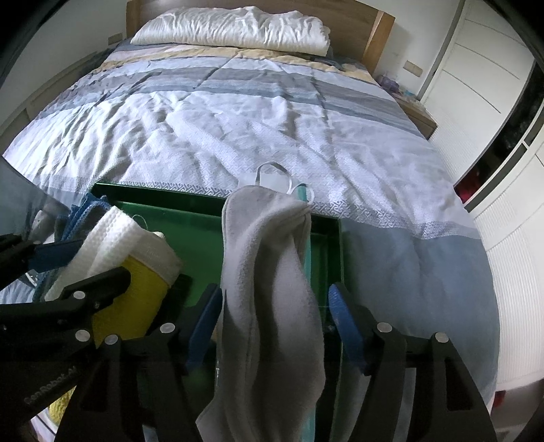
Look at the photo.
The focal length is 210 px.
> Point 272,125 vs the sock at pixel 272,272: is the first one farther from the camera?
Yes.
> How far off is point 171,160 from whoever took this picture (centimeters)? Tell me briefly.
Measured from the camera, point 171,160 is 25.8 cm away.
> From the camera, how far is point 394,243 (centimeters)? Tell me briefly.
The range from the camera to point 394,243 is 23.8 cm.
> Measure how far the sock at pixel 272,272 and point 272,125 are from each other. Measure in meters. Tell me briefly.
The 3D distance between the sock at pixel 272,272 and point 272,125 comes to 0.288 m.
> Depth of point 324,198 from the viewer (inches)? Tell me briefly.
Point 324,198 is at a depth of 10.3 in.
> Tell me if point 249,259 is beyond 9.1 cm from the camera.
Yes.
